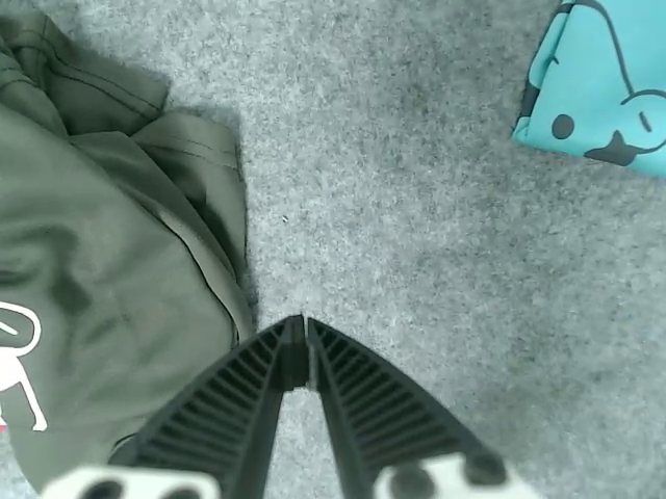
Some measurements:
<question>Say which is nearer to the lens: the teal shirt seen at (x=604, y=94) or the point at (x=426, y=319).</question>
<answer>The teal shirt seen at (x=604, y=94)</answer>
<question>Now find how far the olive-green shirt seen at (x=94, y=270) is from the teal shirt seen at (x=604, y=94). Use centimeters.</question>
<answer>Roughly 23.9 centimetres</answer>
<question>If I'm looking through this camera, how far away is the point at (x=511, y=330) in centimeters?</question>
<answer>Roughly 24.9 centimetres</answer>
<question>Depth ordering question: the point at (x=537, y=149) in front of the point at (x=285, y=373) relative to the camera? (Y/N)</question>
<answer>N</answer>
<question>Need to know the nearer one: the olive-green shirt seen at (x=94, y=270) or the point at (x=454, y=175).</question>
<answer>The olive-green shirt seen at (x=94, y=270)</answer>
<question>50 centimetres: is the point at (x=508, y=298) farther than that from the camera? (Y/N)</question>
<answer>N</answer>
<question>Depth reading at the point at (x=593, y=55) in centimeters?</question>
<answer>Roughly 21.1 centimetres</answer>
